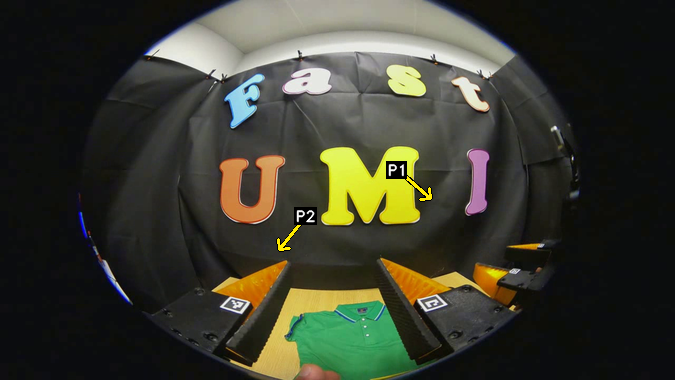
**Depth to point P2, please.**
Roughly 0.551m from the viewpoint.

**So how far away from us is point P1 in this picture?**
The depth is 0.527m.

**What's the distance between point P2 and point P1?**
Looks like 0.571m.

